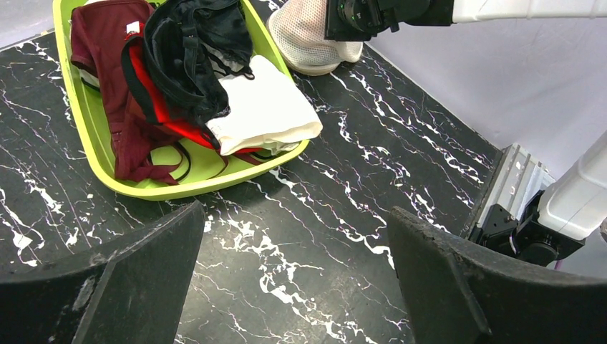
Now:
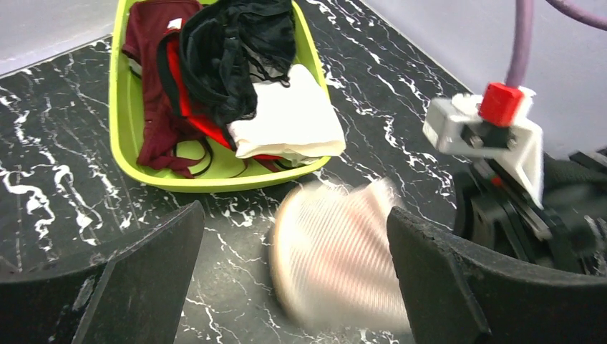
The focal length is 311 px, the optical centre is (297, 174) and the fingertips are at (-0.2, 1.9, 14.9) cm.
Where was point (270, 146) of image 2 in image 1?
[253, 139]
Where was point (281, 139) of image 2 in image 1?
[261, 130]
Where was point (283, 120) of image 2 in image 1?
[258, 111]
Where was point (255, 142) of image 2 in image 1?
[237, 137]
